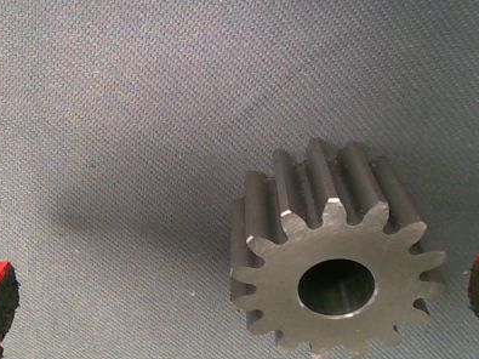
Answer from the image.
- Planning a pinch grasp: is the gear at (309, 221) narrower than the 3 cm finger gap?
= no
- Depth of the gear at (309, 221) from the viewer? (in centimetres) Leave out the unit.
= 8.9
